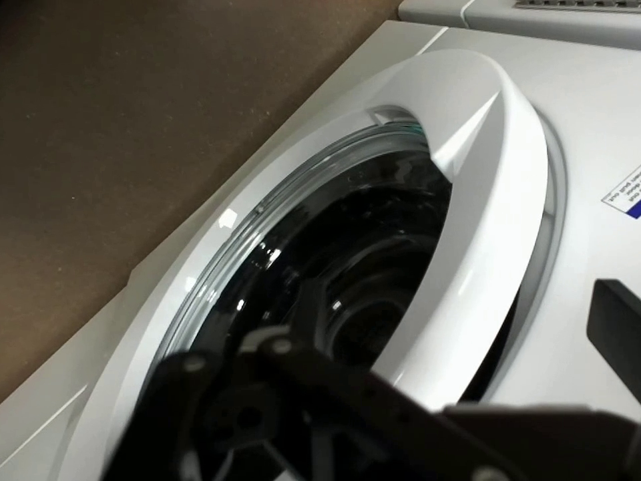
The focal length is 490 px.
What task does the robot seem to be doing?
Opening or closing a washing machine
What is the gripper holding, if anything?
Nothing
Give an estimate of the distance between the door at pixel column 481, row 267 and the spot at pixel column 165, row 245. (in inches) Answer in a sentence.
As the crow flies, the door at pixel column 481, row 267 to the spot at pixel column 165, row 245 is 28.5 inches.
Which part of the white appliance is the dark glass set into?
Its round door
